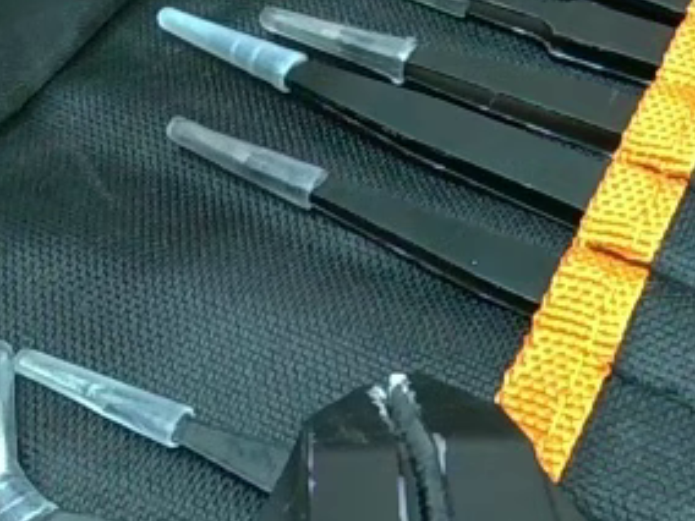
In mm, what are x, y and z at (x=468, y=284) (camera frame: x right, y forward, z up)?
(14, 117, -3)

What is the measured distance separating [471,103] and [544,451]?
2.21 inches

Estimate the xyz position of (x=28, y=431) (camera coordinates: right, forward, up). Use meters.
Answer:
(-0.038, 0.111, -0.020)

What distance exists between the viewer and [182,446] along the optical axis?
10.8 centimetres

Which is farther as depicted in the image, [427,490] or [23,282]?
[23,282]

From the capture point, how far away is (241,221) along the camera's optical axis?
5.03 inches

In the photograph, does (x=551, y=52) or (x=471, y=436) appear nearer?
(x=471, y=436)

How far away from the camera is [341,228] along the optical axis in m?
0.126

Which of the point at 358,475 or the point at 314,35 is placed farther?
the point at 314,35

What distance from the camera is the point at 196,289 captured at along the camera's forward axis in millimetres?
121

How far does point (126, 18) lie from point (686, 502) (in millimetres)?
109

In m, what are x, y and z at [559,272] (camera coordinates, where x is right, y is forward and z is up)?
(0.025, 0.114, -0.002)

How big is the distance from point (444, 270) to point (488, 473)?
4.7 centimetres

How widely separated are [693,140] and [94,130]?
8.2 cm

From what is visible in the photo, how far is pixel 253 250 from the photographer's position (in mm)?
125

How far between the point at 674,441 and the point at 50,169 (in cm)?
9.0

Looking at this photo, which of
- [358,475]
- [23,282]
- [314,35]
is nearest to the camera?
[358,475]

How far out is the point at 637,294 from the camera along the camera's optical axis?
0.112 meters

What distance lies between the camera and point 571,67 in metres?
0.141

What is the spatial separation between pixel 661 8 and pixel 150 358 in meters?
0.087

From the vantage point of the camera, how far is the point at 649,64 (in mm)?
135

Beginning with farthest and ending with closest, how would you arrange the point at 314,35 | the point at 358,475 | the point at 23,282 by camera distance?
1. the point at 314,35
2. the point at 23,282
3. the point at 358,475

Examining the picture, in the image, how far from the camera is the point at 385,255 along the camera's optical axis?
0.403ft
